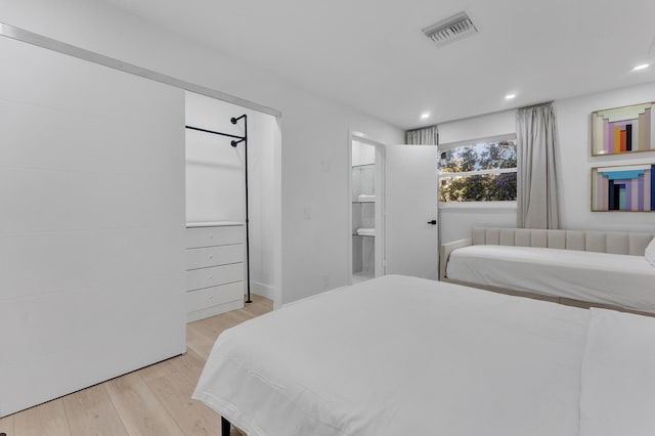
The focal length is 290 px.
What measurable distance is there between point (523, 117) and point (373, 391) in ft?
13.8

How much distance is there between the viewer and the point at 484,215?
164 inches

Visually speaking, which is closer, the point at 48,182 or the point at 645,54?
the point at 48,182

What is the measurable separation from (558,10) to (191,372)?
3.39 metres

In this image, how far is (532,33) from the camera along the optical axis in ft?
7.05

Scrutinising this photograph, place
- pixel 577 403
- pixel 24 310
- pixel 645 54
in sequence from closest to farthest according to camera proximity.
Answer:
pixel 577 403
pixel 24 310
pixel 645 54

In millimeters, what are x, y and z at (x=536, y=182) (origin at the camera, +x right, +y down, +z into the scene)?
(2589, -437, 3646)

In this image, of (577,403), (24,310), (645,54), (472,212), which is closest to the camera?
(577,403)

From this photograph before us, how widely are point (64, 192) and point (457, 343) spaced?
219cm

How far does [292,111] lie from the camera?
118 inches

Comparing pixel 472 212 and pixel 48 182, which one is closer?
pixel 48 182

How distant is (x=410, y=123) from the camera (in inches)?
176

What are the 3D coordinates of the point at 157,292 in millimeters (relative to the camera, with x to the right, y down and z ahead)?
(-1207, 526, 2088)

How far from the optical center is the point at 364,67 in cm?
269

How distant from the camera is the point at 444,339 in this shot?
109cm

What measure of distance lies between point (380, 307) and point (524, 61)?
2.60 metres

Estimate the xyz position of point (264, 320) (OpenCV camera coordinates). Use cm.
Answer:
(-28, 45, 130)

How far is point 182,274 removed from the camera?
7.33 ft

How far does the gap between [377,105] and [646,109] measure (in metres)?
2.78

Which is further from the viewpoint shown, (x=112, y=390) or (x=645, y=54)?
(x=645, y=54)

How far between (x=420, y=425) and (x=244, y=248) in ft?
10.7

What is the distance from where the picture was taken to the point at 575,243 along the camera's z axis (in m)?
3.38

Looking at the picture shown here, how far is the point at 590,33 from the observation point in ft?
7.07
